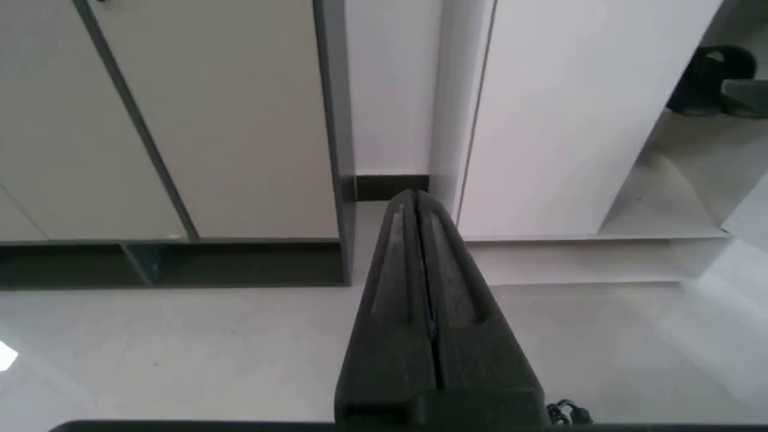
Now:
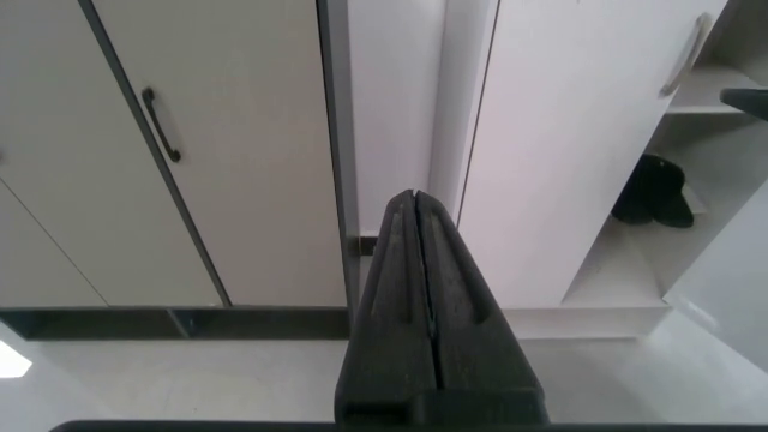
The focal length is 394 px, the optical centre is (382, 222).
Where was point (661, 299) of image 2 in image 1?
[719, 228]
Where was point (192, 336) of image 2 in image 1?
[156, 284]
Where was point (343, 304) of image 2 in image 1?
[335, 235]
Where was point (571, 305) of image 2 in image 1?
[610, 235]
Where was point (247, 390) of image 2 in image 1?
[221, 345]
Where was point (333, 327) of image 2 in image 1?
[323, 268]
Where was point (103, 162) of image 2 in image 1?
out of view
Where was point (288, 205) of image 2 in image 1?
[257, 74]
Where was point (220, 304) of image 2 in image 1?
[184, 236]
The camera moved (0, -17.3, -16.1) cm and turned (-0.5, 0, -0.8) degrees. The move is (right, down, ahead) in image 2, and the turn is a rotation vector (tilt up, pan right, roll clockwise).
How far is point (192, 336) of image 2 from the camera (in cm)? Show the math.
Match in image 1: (156, 284)
Lens distortion: small
Without the rotation = (156, 284) rotated by (0.5, 0, 0.8) degrees = (155, 277)
Shift in y = 277 − 336 = -59 px
Pixels from centre = 277 − 222 = 55 px
Depth = (focal length × move down − pixels from centre × move ahead) / shift = (394 × (-17.3) − 55 × (-16.1)) / (-59) = (-6816.2 − (-885.5)) / (-59) = -5930.7 / (-59) = 100.5 cm
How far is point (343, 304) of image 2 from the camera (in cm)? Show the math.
Match in image 1: (335, 235)
Lens distortion: small
Without the rotation = (335, 235) rotated by (0.5, 0, 0.8) degrees = (335, 231)
Shift in y = 231 − 304 = -73 px
Pixels from centre = 231 − 222 = 9 px
Depth = (focal length × move down − pixels from centre × move ahead) / shift = (394 × (-17.3) − 9 × (-16.1)) / (-73) = (-6816.2 − (-144.9)) / (-73) = -6671.3 / (-73) = 91.4 cm
